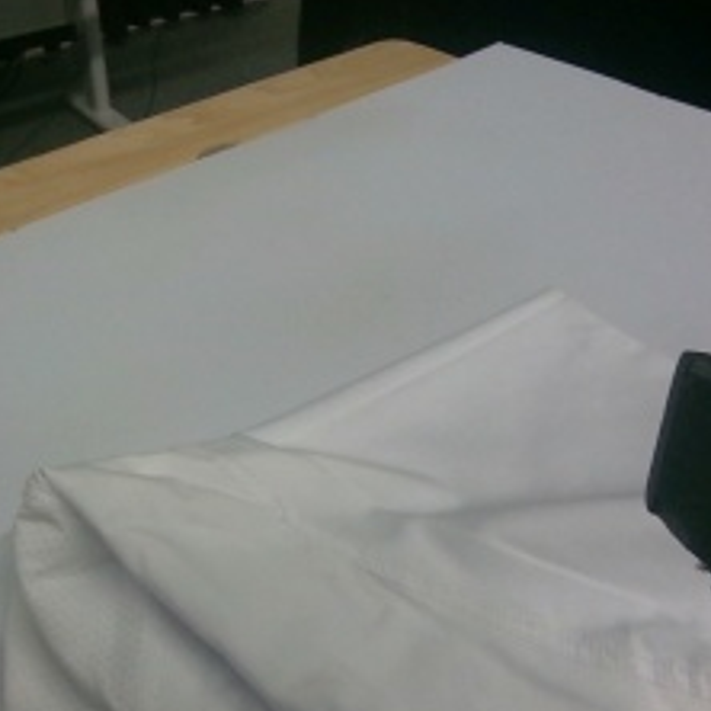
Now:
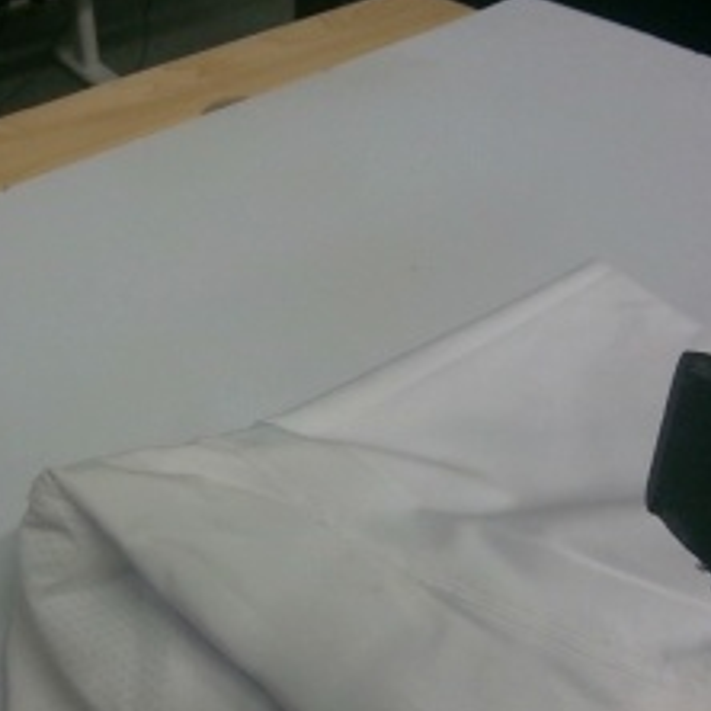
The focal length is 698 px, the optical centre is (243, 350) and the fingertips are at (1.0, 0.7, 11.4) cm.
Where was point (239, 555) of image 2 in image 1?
[207, 545]
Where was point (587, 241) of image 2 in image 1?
[550, 272]
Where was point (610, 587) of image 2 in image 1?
[539, 577]
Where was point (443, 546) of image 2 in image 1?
[391, 540]
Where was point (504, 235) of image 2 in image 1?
[470, 266]
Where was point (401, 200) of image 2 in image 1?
[377, 235]
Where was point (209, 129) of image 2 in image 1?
[203, 173]
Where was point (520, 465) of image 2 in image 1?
[468, 471]
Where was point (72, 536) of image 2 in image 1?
[60, 526]
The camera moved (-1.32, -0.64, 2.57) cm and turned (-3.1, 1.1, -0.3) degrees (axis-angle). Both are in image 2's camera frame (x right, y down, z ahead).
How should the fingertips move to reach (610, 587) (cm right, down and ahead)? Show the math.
Same point in image 1: (539, 577)
Lens distortion: small
With the camera's turn undone = (539, 577) rotated by (3.1, -1.1, 0.3) degrees = (518, 536)
Parallax in x = 518 − 610 = -92 px
Pixels from centre = 518 − 243 = 275 px
Depth = (focal length × move right − pixels from centre × move ahead) ÷ parallax = (698 × (-1.32) − 275 × 2.57) ÷ (-92) = (-921.36 − 706.75) ÷ (-92) = -1628.11 ÷ (-92) = 17.7 cm
Right of the camera = (x − centre x) × depth ÷ focal length = (610 − 243) × 17.7 ÷ 698 = 9.3 cm
Down from the camera = (y − centre y) × depth ÷ focal length = (587 − 350) × 17.7 ÷ 698 = 6.0 cm
From the fingertips = (right, down, depth) − fingertips = (9.3, 6.0, 17.7) − (1.0, 0.7, 11.4) = (8.3, 5.3, 6.3) cm
Between the fingers? no
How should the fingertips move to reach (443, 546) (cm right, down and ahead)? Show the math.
Same point in image 1: (391, 540)
Lens distortion: small
With the camera's turn undone = (391, 540) rotated by (3.1, -1.1, 0.3) degrees = (374, 500)
Parallax in x = 374 − 443 = -69 px
Pixels from centre = 374 − 243 = 131 px
Depth = (focal length × move right − pixels from centre × move ahead) ÷ parallax = (698 × (-1.32) − 131 × 2.57) ÷ (-69) = (-921.36 − 336.67) ÷ (-69) = -1258.03 ÷ (-69) = 18.2 cm
Right of the camera = (x − centre x) × depth ÷ focal length = (443 − 243) × 18.2 ÷ 698 = 5.2 cm
Down from the camera = (y − centre y) × depth ÷ focal length = (546 − 350) × 18.2 ÷ 698 = 5.1 cm
From the fingertips = (right, down, depth) − fingertips = (5.2, 5.1, 18.2) − (1.0, 0.7, 11.4) = (4.2, 4.4, 6.8) cm
Between the fingers? no
